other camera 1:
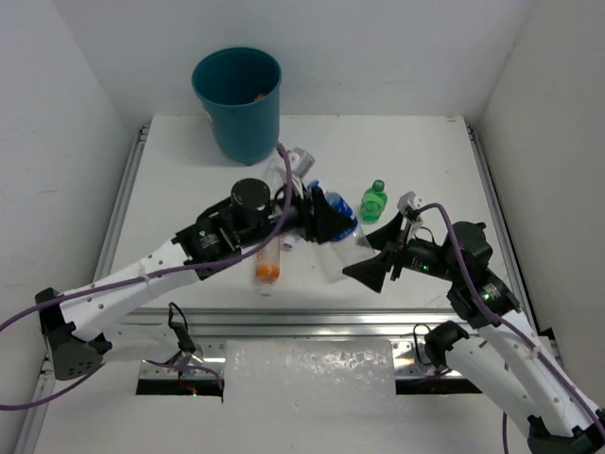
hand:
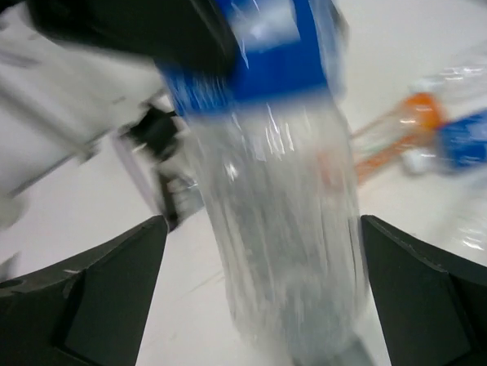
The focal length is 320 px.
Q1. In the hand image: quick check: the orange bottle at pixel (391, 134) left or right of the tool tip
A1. right

